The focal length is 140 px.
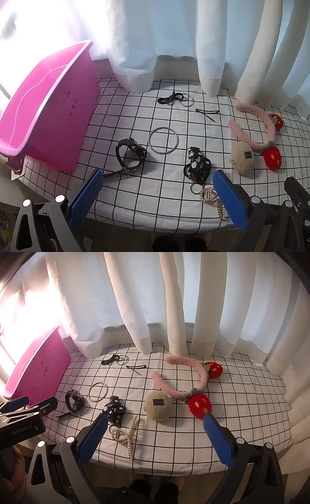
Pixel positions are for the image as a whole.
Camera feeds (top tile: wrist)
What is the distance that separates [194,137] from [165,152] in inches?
3.25

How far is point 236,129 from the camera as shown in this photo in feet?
1.026

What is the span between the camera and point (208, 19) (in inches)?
8.28

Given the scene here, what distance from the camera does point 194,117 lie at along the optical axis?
35.7 cm

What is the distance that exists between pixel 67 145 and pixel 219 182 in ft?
0.976

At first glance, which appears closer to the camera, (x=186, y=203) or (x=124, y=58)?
(x=186, y=203)

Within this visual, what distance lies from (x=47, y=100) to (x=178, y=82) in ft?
1.253

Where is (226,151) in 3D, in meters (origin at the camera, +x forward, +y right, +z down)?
(0.296, 0.172, 0.061)

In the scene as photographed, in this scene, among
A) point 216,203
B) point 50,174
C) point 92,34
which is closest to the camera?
point 216,203

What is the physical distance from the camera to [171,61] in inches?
15.70

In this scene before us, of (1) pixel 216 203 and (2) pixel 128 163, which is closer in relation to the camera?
(1) pixel 216 203

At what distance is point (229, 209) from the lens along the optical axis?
2.77 inches

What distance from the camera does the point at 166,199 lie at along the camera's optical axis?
25.1cm

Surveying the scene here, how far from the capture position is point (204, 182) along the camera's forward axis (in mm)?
262

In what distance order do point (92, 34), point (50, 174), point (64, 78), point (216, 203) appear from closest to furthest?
1. point (64, 78)
2. point (216, 203)
3. point (50, 174)
4. point (92, 34)

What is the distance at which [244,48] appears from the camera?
276 millimetres

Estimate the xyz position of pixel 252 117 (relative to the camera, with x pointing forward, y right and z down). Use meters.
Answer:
(0.345, 0.301, -0.028)

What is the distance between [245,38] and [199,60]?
15.6 cm

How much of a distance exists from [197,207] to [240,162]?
133mm

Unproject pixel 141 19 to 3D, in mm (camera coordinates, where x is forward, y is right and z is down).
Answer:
(240, -32, -243)

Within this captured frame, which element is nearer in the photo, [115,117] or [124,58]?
[124,58]

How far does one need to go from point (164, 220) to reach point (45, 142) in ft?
0.892

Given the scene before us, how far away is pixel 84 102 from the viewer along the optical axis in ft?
1.079
